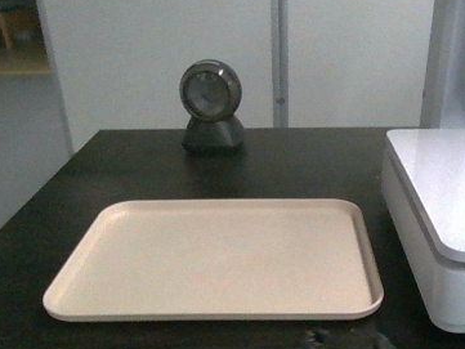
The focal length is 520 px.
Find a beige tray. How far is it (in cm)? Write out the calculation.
Position in the image: (246, 258)
Edges: (65, 261), (372, 258)
Size in the image = √((372 − 65)² + (261 − 258)²) = 307 px
Physical size ≈ 30.4 cm
Depth = focal length × physical size / size in the image = 520 × 30.4 / 307 = 51.5 cm
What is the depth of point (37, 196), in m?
0.676
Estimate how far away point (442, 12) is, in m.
0.655
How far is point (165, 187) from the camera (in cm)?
69.6
